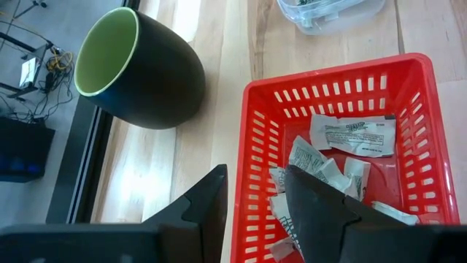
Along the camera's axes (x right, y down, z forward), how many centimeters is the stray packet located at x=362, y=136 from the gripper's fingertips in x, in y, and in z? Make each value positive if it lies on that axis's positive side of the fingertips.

(8.4, -1.7, 6.5)

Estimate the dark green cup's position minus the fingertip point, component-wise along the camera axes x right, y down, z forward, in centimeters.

(-8.6, -6.7, 7.9)

